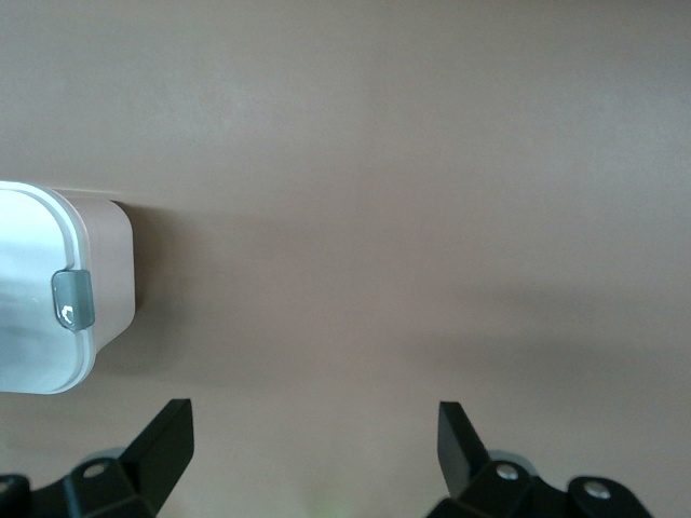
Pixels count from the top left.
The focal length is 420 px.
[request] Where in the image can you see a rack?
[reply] I'd need a view that shows the rack, and this one doesn't.
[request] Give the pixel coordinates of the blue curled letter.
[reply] I can't tell, because I don't see any blue curled letter.
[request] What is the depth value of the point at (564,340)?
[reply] I'd estimate 0.573 m.
